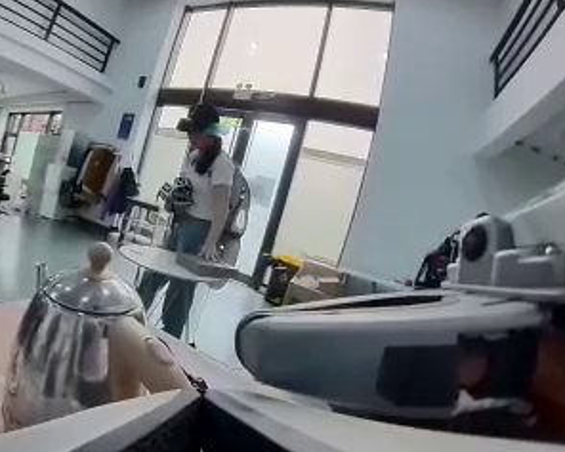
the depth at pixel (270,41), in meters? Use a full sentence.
In camera coordinates, pixel (270,41) has a depth of 3.951 m.

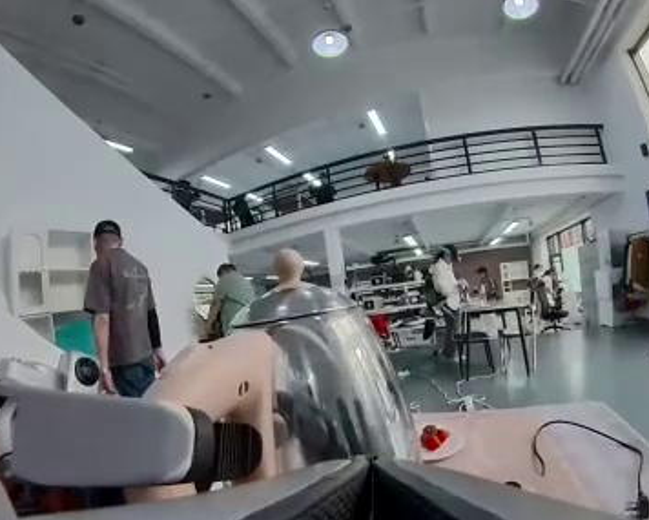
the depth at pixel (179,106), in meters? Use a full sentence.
In camera coordinates, pixel (179,106) has a depth of 5.005 m.

